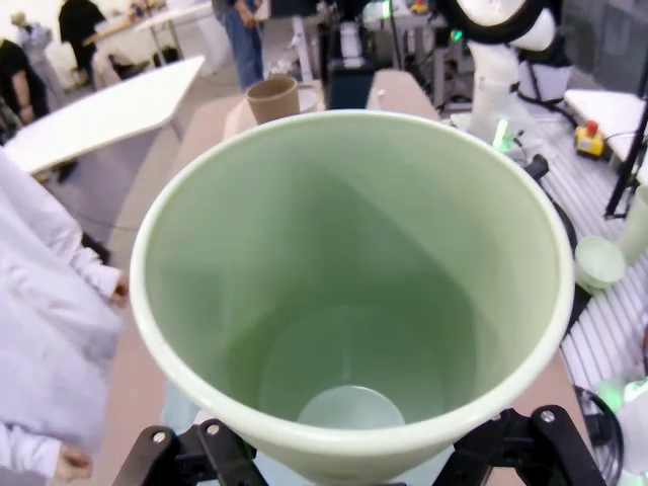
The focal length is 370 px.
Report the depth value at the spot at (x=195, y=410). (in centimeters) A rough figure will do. 38 cm, roughly.
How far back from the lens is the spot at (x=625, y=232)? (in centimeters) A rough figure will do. The spot at (x=625, y=232) sits about 56 cm away.
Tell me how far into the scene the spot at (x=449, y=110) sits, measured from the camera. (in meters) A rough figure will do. The camera is 2.47 m from the spot at (x=449, y=110).
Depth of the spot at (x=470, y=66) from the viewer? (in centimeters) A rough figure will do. It's 288 cm away.
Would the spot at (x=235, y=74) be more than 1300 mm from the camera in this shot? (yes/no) yes
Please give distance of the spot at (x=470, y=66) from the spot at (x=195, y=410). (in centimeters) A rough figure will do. Close to 343 cm.
